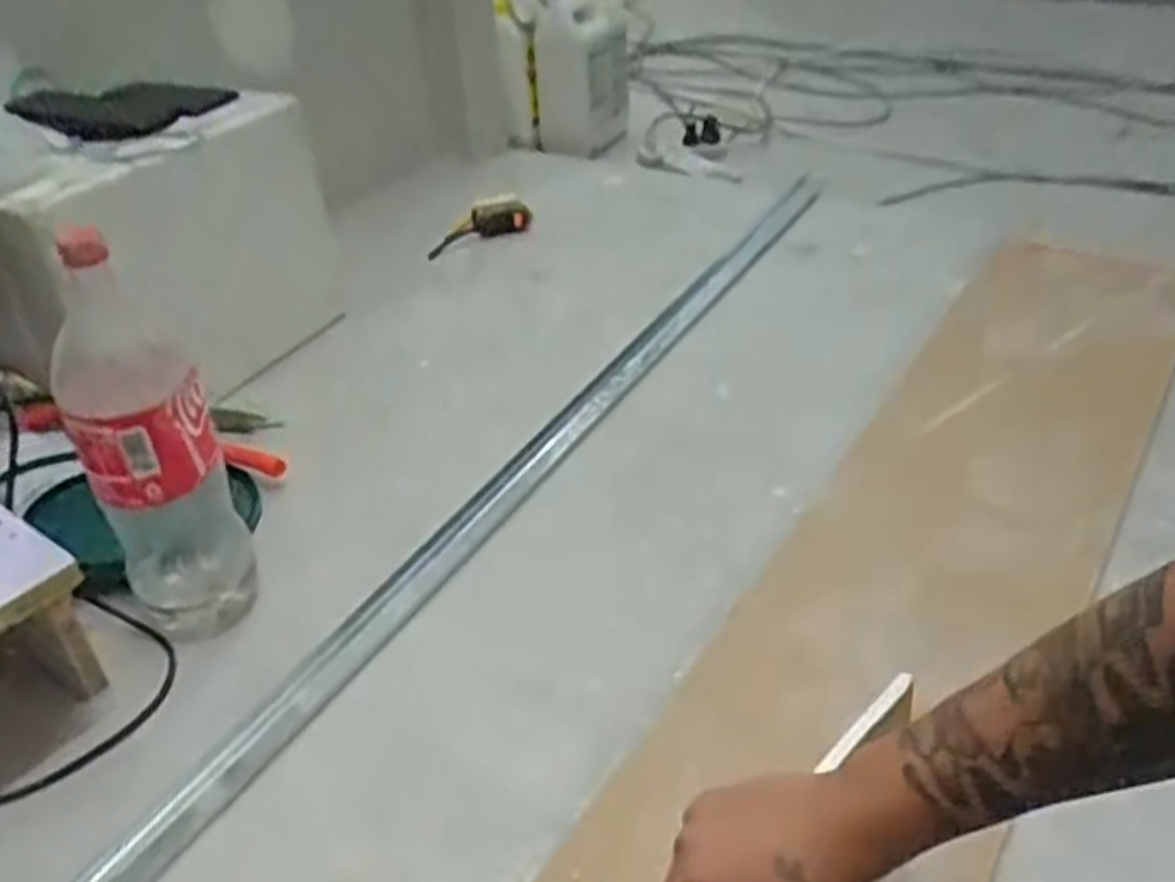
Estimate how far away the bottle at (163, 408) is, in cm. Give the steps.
Edge pixels: (64, 232), (226, 630)
Actual size ≈ 33.9 cm
Size in pixels = sqrt((226 - 64)^2 + (630 - 232)^2) = 430 px
Focal length ≈ 1040 px
Depth = focal length * actual size / size in pixels = 1040 * 33.9 / 430 = 82.0 cm
